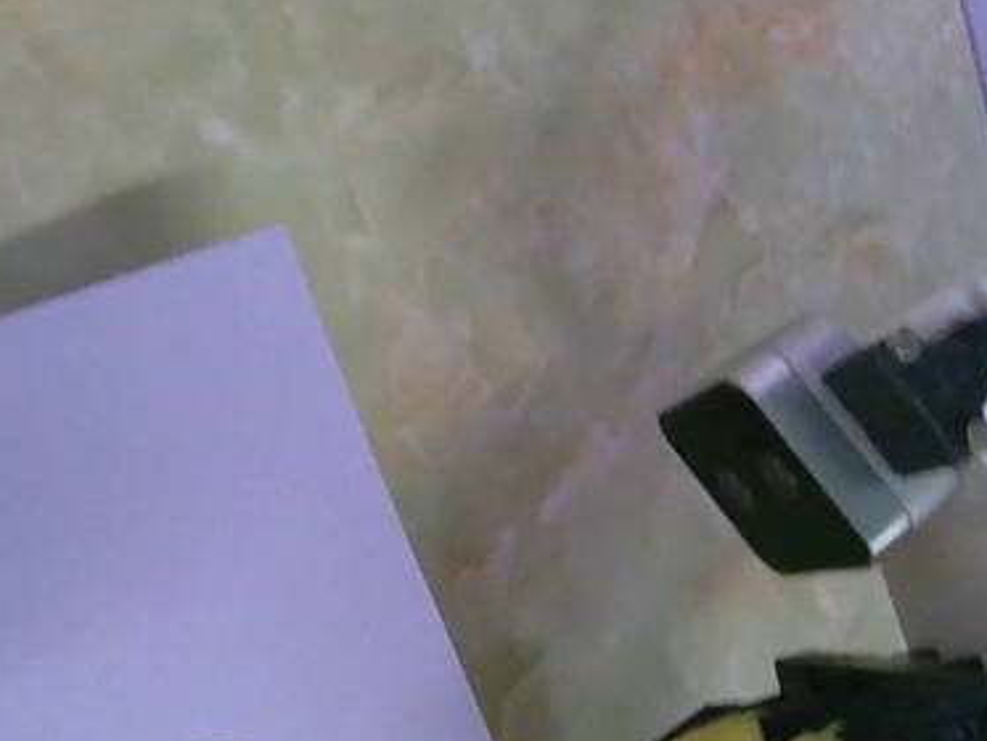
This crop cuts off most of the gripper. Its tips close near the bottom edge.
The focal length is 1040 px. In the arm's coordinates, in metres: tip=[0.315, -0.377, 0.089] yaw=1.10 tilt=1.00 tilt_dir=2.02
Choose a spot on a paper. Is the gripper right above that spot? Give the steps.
Paper: pixel (80, 541)
Spot straight below the gripper: (54, 702)
Error right in the image: about 0.000 m
Error up in the image: about 0.021 m
Image right, in the arm's axes = (cos(yaw), sin(yaw)) = (cos(1.10), sin(1.10)) = (0.454, 0.891)
Image up, in the arm's axes = (-sin(yaw), cos(yaw)) = (-0.891, 0.454)
Move = error right * image right + error up * image up = 0.000 * (0.454, 0.891) + 0.021 * (-0.891, 0.454) = (-0.019, 0.010) m
New position = tip + move = (0.315, -0.377) + (-0.019, 0.010) = (0.296, -0.367) m
Distance to move = sqrt((-0.019)^2 + 0.010^2) = 0.021 m
Lined up (within 0.02 m)? 0.021 >= 0.02, so no
